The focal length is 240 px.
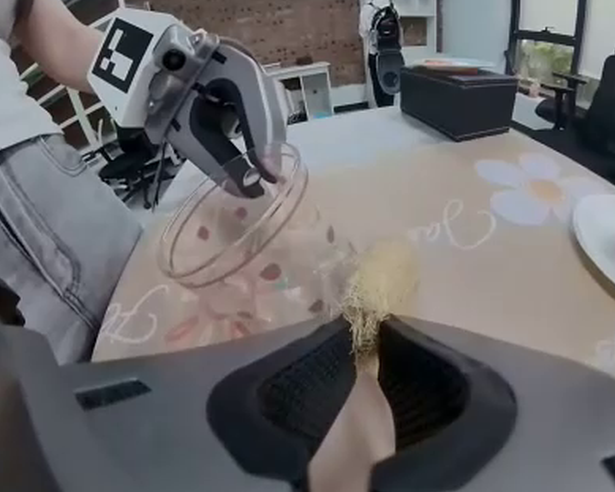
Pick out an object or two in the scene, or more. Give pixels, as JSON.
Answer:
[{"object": "clear glass cup", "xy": [226, 217]}]

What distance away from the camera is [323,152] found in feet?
1.160

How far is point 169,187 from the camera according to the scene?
383mm

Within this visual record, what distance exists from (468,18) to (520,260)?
344.7cm

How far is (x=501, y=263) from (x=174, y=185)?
0.455 m

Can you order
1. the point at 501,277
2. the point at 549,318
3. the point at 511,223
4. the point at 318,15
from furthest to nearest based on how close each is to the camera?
the point at 318,15
the point at 511,223
the point at 501,277
the point at 549,318

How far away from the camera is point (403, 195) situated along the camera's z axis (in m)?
0.236

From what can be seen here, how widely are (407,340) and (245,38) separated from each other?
339.3cm

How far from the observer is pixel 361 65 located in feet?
8.327

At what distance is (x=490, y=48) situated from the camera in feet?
5.102

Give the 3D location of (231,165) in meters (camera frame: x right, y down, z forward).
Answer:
(-0.057, -0.056, 0.169)

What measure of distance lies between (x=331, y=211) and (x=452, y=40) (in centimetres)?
360.2

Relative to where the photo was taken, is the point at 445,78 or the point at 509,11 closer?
the point at 445,78

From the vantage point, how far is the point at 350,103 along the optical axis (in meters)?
2.878

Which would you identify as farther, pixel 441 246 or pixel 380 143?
pixel 380 143

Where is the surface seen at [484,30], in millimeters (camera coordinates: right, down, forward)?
(1869, -2389, 1494)

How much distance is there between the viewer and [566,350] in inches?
3.66

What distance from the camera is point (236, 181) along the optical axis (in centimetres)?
17.2
